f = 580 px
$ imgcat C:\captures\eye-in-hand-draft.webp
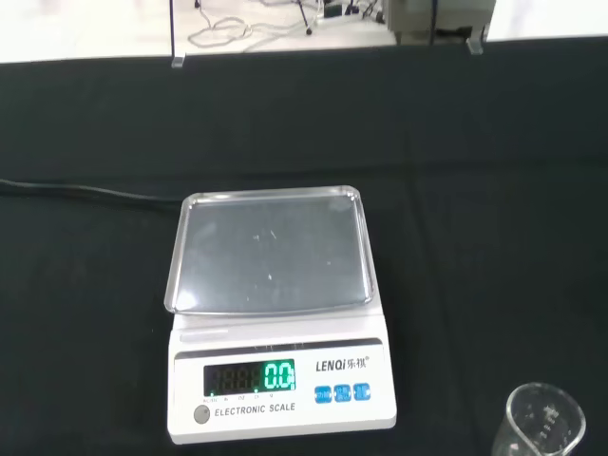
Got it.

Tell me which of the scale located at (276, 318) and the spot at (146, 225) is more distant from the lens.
The spot at (146, 225)
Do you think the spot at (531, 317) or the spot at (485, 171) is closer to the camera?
The spot at (531, 317)
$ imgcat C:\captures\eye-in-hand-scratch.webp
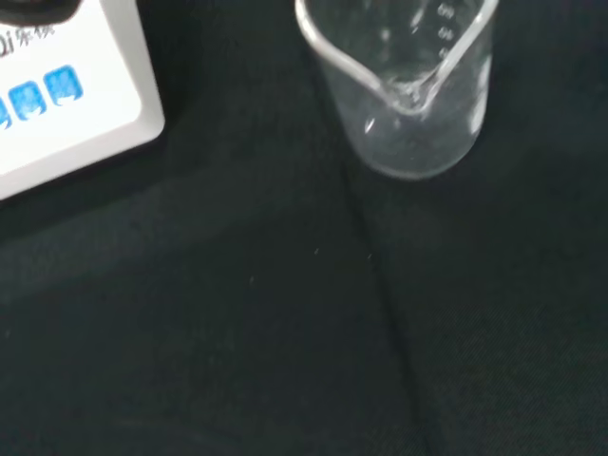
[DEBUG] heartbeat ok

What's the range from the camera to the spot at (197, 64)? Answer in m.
0.255 metres
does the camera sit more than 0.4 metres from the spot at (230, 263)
Nope
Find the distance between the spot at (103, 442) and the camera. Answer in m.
0.211 metres
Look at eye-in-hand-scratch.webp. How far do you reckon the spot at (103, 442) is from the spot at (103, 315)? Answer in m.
0.046 metres
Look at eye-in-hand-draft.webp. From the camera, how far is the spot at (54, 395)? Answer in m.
0.524 metres
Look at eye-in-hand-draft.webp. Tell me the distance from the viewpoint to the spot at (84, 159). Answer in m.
0.778 metres
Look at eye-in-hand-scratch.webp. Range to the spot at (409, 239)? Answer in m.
0.209 metres
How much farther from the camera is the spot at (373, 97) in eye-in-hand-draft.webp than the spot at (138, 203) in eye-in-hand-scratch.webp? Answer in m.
0.627 metres
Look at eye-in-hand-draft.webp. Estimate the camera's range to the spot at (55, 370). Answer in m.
0.543 metres
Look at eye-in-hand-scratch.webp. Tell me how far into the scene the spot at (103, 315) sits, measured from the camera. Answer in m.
0.227 metres
